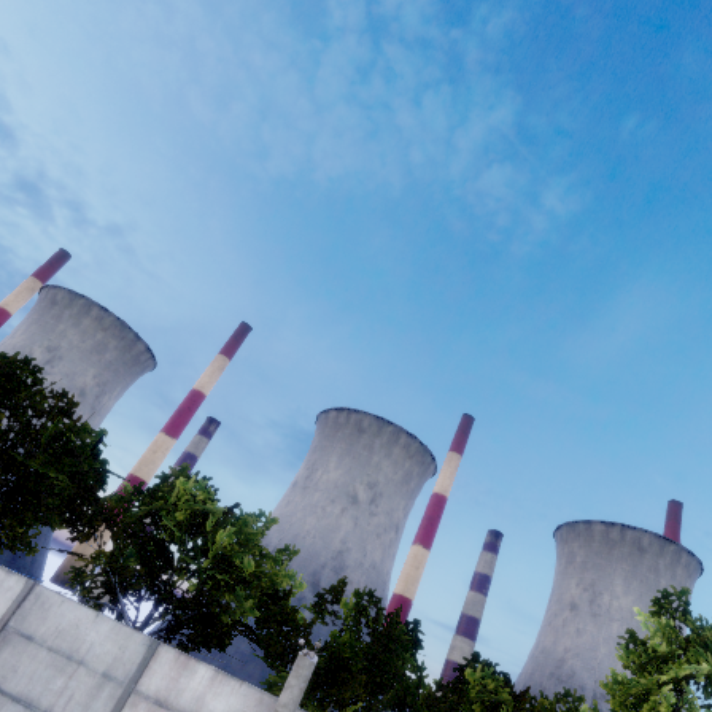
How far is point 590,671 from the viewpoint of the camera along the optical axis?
2685 inches

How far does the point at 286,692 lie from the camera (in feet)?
29.9

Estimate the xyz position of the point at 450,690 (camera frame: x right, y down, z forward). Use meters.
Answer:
(2.67, 9.40, 13.26)

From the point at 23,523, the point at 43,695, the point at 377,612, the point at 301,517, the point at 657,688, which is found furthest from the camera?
the point at 301,517

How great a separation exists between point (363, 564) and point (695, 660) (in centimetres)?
6728

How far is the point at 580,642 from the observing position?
72015mm

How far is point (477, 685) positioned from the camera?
12917 mm

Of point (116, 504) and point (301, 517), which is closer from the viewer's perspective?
point (116, 504)

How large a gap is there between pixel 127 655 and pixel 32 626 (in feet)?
6.84

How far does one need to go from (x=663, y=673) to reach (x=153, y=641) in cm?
1322

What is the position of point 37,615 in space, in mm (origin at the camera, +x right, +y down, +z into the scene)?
(-6612, 5526, 10697)

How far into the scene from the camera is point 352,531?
76.7 meters

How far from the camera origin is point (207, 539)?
54.2 feet

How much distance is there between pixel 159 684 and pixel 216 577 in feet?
18.7

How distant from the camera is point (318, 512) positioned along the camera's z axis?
78091 millimetres

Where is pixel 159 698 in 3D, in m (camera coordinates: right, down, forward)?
(-3.88, 6.92, 9.91)

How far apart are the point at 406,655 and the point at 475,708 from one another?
2.31m

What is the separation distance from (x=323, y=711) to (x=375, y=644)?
7.40 ft

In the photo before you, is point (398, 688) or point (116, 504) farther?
point (116, 504)

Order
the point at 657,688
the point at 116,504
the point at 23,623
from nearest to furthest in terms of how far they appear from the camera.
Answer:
1. the point at 23,623
2. the point at 657,688
3. the point at 116,504

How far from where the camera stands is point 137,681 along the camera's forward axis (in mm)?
10034

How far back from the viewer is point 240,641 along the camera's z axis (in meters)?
62.6

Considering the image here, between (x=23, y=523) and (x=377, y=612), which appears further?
(x=23, y=523)
